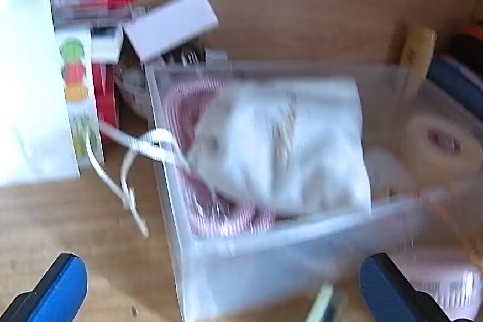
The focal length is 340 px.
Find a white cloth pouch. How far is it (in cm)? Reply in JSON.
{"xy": [280, 146], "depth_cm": 15.6}
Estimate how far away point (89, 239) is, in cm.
20.8
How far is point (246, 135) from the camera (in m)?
0.160
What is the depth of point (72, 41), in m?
0.209
